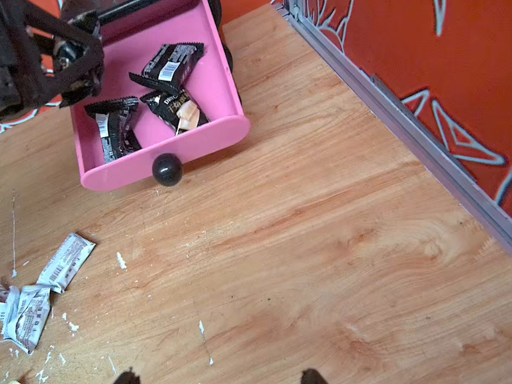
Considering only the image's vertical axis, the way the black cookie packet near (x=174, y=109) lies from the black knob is up.
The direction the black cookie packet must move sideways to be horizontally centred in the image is right.
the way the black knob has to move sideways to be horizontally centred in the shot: right.
